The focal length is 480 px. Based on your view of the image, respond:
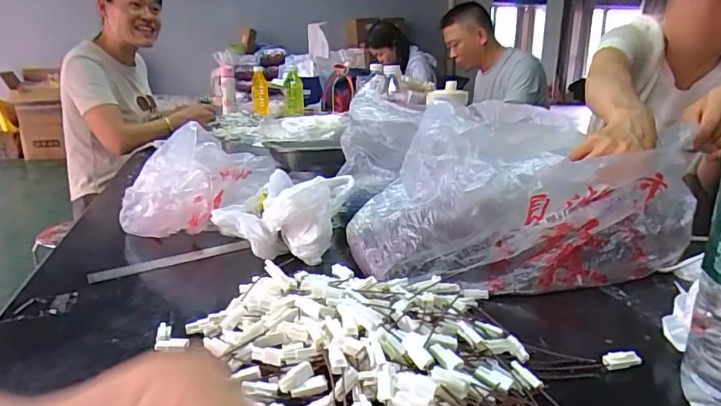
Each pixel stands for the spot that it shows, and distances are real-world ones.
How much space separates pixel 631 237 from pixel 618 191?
0.178 feet

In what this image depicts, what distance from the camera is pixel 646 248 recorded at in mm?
537

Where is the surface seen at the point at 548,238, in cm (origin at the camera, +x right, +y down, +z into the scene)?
(20.0, 3.8, 50.7)

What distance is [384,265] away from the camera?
50.4cm

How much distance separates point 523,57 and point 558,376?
1896 mm

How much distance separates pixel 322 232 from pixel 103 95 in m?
1.344

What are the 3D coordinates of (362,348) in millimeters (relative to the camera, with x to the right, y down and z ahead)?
(1, 105, 347)

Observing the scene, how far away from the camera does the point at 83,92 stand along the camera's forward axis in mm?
1531

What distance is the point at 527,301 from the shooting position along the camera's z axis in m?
0.496

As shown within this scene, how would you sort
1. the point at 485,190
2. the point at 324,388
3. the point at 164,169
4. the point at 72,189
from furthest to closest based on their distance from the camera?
the point at 72,189, the point at 164,169, the point at 485,190, the point at 324,388

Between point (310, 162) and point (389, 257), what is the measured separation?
1.434ft

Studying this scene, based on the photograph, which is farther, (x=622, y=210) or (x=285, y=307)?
(x=622, y=210)

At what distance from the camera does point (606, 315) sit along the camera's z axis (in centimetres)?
49.0

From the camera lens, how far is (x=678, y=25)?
1029 millimetres

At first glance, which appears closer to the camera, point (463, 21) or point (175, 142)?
point (175, 142)

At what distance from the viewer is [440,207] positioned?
0.492 m

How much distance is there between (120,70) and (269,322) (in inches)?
67.59

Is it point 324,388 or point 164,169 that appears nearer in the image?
point 324,388

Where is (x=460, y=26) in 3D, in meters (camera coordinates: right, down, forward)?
(0.402, -0.711, 1.923)

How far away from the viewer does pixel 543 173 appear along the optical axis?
485 mm

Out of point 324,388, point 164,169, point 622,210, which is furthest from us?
point 164,169

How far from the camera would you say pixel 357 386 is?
0.334 meters
